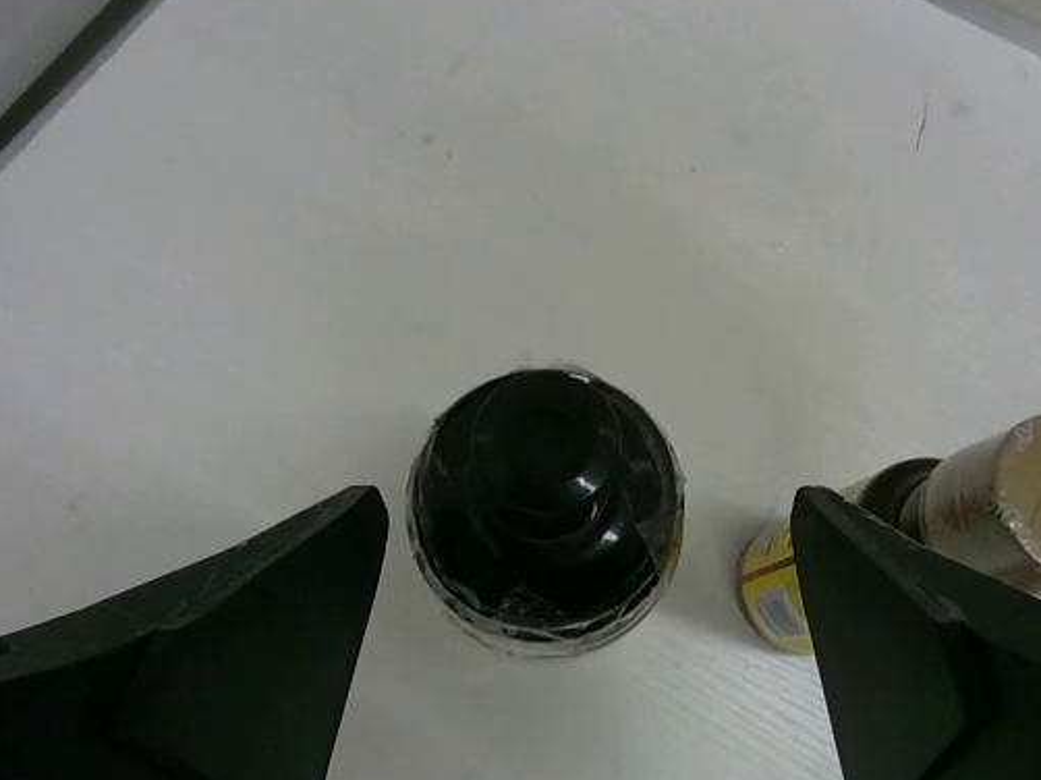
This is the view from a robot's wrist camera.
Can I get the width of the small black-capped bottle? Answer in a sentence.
The width of the small black-capped bottle is 5.5 cm.

